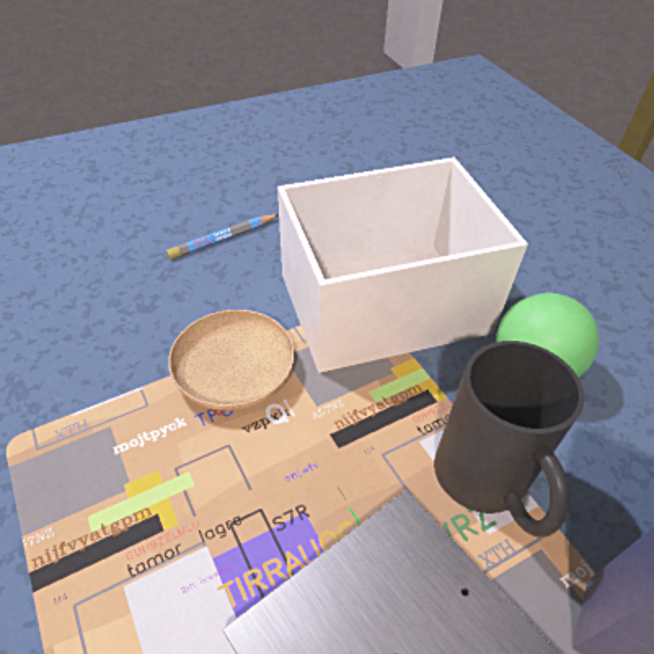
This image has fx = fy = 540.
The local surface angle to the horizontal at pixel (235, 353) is 0°.
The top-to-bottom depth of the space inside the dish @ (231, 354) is 1.6 centimeters.
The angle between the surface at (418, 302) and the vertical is 0°.
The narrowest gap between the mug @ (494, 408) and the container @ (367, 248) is 8.5 centimeters.
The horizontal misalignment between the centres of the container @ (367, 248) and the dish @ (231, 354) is 15.4 centimeters.
